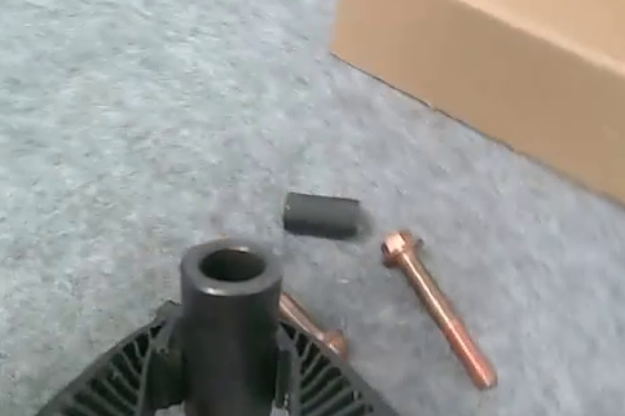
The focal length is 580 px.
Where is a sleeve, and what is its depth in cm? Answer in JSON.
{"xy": [228, 310], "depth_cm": 10.4}
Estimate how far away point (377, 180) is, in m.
0.299
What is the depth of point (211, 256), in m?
0.117
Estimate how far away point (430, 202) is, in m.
0.295
